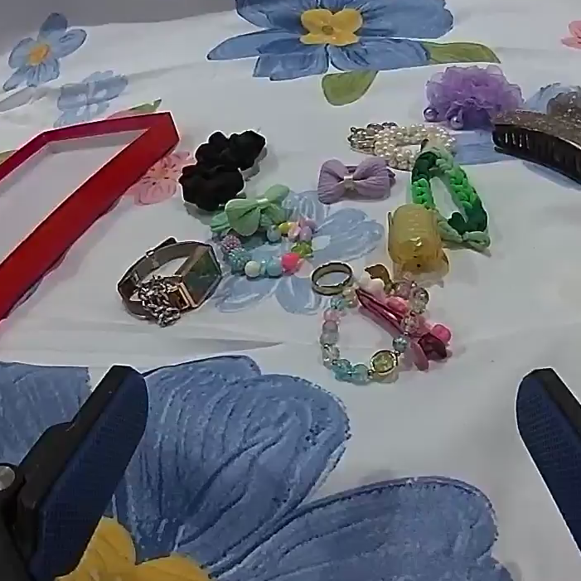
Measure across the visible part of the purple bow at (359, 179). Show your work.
Actual span ≈ 5.1 cm
Opposite edges: (318, 182), (393, 177)
Span in the image = √((393 - 318)² + (182 - 177)²) = 75 px
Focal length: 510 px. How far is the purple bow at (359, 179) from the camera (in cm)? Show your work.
Distance from the camera = focal length · actual span / span in the image = 510 · 5.1 / 75 = 34.7 cm
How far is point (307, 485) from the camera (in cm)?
16.2
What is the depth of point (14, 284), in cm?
30.0
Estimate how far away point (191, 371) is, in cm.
21.8
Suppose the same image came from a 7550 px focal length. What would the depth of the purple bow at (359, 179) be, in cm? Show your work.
Distance from the camera = focal length · actual span / span in the image = 7550 · 5.1 / 75 = 513.4 cm
